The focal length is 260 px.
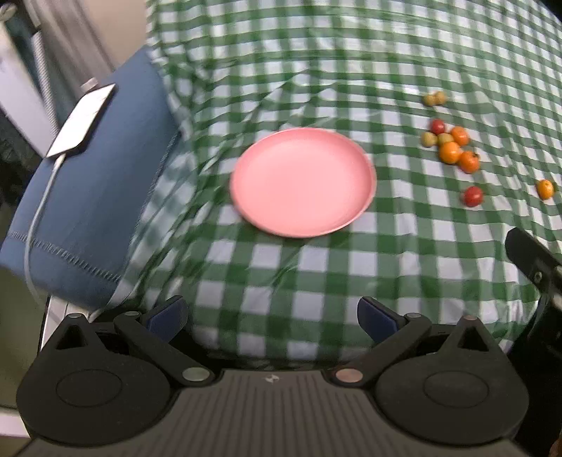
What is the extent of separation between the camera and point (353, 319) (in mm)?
273

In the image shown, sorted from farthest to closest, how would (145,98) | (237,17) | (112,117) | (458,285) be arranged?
(237,17), (145,98), (112,117), (458,285)

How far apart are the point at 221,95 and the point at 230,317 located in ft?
1.431

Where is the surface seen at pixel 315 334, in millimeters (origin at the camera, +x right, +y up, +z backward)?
(46, -111, -274)

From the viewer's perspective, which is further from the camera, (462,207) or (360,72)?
(360,72)

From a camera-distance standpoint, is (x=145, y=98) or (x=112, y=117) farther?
(x=145, y=98)

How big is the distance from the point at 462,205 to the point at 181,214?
0.411m

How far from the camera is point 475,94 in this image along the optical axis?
38.3cm

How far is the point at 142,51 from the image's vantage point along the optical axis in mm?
408

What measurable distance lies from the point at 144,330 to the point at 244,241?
0.855 ft

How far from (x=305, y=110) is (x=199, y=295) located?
14.46 inches

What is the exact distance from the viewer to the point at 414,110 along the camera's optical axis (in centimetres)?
41.2

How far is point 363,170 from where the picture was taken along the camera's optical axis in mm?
346

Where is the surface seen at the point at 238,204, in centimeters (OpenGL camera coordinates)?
(-4.6, 3.9, -33.6)

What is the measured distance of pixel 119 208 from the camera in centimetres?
29.2

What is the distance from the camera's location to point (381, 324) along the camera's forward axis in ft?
0.346

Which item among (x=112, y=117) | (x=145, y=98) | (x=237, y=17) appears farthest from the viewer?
(x=237, y=17)

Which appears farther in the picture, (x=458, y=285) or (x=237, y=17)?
(x=237, y=17)

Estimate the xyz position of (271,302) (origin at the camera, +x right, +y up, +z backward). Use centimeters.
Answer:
(-0.3, -7.9, -29.6)

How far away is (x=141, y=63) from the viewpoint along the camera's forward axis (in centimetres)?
37.2

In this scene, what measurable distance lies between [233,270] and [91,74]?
0.887 metres

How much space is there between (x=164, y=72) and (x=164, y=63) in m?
0.027

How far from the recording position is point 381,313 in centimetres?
10.8
